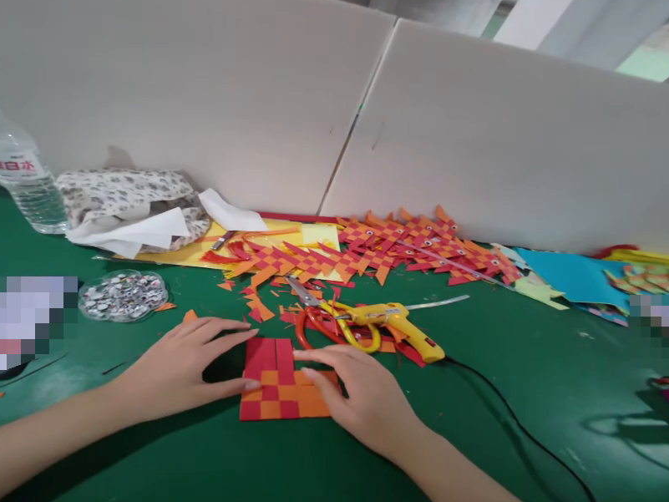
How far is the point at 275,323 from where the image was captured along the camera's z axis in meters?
0.33

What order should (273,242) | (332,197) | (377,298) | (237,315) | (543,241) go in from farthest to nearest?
(543,241), (332,197), (273,242), (377,298), (237,315)

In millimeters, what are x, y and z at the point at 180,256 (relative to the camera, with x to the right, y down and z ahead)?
(-254, 10, 394)

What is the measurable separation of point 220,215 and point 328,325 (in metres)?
0.34

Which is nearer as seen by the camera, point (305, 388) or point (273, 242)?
point (305, 388)

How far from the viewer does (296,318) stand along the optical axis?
1.127 feet

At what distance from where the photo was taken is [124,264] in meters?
0.35

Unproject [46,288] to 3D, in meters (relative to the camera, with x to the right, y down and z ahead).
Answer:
(-0.358, 0.061, 0.265)

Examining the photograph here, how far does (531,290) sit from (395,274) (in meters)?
0.30

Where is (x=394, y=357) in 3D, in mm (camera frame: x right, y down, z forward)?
(77, 182, 343)

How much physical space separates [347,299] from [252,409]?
0.23 m

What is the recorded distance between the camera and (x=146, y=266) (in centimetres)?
35.3

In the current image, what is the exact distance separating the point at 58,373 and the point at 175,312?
0.425ft

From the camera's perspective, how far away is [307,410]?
0.808 ft

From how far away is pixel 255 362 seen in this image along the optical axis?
10.77 inches

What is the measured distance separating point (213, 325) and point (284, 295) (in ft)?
0.43

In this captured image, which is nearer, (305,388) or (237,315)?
(305,388)

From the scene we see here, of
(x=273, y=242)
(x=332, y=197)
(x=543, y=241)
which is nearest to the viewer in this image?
(x=273, y=242)

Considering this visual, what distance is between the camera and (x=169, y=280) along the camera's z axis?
0.35 m

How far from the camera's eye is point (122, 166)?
42.9 cm

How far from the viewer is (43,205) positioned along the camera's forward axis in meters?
0.33

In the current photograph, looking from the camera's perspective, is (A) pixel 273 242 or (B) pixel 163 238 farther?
(A) pixel 273 242

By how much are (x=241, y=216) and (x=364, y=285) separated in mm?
305
